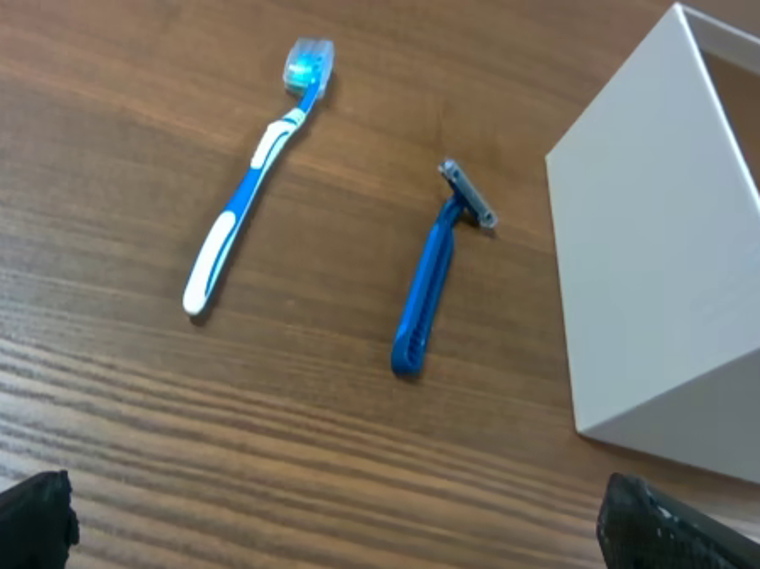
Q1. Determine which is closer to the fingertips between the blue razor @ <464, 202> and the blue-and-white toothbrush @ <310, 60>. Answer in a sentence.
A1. Comparing distances from the fingertips to the blue razor @ <464, 202> and to the blue-and-white toothbrush @ <310, 60>, the shorter one belongs to the blue razor.

